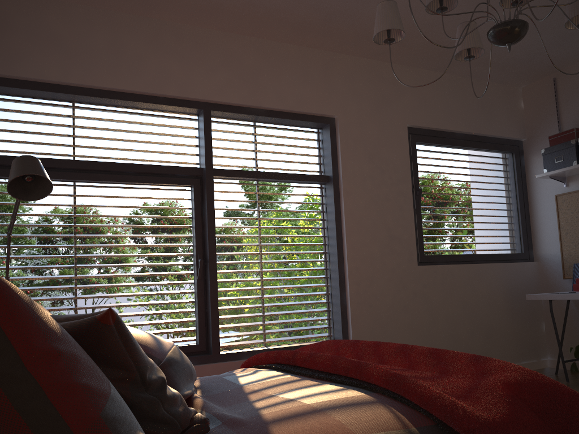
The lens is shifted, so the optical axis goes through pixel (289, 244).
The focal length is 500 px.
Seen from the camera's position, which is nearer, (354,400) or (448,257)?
(354,400)

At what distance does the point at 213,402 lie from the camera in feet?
6.02

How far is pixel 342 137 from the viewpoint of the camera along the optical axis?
423 cm

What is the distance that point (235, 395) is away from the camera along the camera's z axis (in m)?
1.88

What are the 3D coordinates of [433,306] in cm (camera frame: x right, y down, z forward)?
(129, 55, 448)

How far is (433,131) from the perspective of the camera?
4760 mm

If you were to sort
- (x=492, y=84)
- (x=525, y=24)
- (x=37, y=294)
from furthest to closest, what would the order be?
(x=492, y=84) > (x=37, y=294) > (x=525, y=24)

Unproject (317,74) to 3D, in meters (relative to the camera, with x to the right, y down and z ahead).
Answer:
(0.23, -1.42, 4.19)

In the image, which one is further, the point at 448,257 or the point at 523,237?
the point at 523,237

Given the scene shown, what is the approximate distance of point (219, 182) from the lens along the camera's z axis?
12.8 feet

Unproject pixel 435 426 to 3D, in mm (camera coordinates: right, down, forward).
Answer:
(407, 507, 1395)

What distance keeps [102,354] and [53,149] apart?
107 inches

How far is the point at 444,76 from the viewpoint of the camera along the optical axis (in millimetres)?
4827

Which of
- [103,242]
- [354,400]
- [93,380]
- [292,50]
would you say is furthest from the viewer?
[292,50]

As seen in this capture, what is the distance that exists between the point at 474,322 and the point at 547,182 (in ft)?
5.43

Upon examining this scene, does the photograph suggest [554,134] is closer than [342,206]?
No

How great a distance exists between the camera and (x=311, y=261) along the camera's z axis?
4178 mm

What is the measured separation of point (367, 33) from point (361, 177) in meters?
1.15

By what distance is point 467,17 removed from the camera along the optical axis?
3836 millimetres

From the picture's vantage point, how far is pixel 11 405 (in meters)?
0.79

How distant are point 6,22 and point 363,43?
2.61 metres

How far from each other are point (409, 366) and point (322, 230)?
7.81ft

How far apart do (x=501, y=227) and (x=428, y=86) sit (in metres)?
1.60
